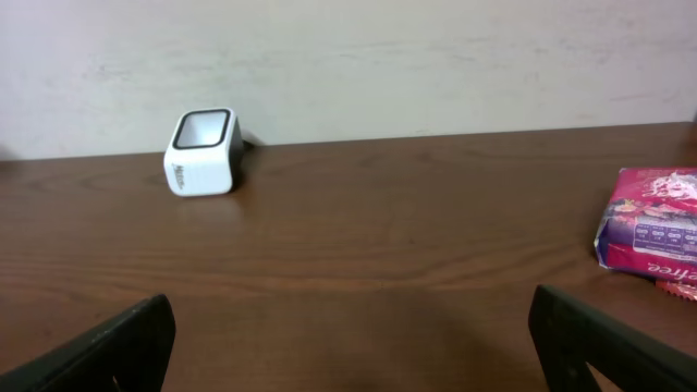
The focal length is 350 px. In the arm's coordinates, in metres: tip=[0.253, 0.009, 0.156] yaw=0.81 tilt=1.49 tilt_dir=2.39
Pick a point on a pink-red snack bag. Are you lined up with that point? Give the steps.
Pink-red snack bag: pixel (645, 244)
Where the gripper would land if lowered straight down: below the picture
Offset right in the picture ≈ 0.240 m
Offset up in the picture ≈ 0.173 m
Picture right, in the arm's axes = (cos(yaw), sin(yaw)) = (cos(0.81), sin(0.81)) = (0.689, 0.724)
Picture up, in the arm's axes = (-sin(yaw), cos(yaw)) = (-0.724, 0.689)
Move = offset right × picture right + offset up × picture up = 0.240 × (0.689, 0.724) + 0.173 × (-0.724, 0.689) = (0.040, 0.293) m
Goal = tip + move = (0.253, 0.009) + (0.040, 0.293) = (0.293, 0.302) m
Length of the move = √(0.040² + 0.293²) = 0.296 m
Lined up (within 0.02 m)? 0.296 ≥ 0.02, so no
